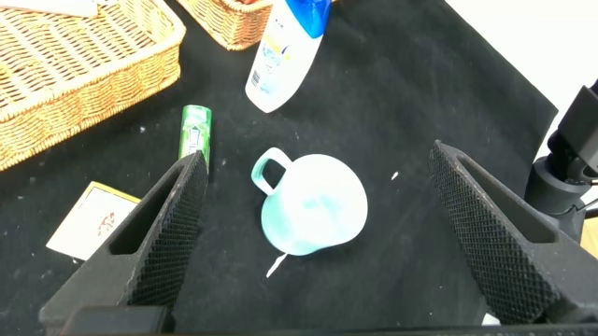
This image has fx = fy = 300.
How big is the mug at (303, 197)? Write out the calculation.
Physical span ≈ 9.6 cm
Edges: (262, 206), (362, 185)
Apparent span = sqrt((362 - 262)^2 + (206 - 185)^2) = 102 px
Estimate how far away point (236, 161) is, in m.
0.336
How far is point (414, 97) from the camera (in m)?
0.495
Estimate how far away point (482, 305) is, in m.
0.374
